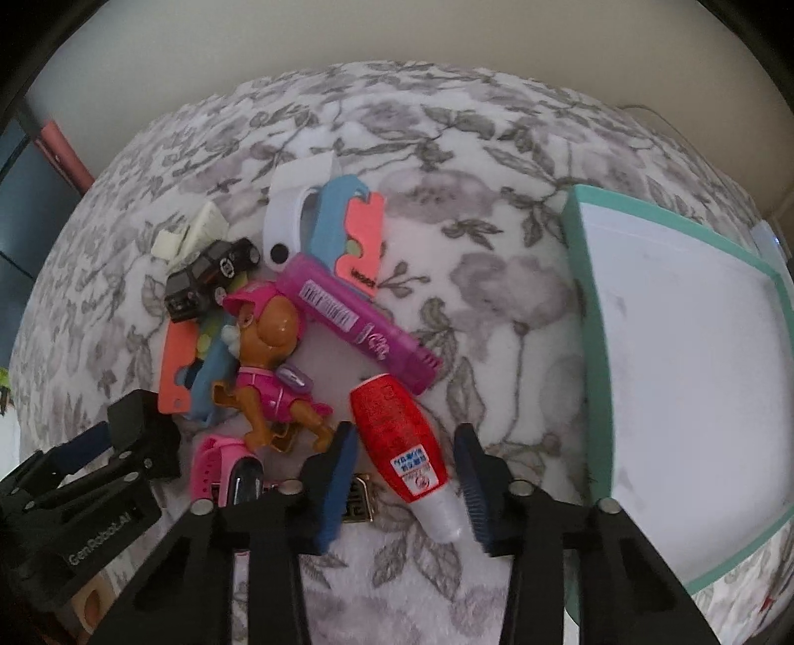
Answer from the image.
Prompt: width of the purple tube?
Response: I'd put it at 0.7 inches.

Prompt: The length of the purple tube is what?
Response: I'd put the purple tube at 3.2 inches.

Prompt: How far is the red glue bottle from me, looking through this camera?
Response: About 4.3 inches from the camera.

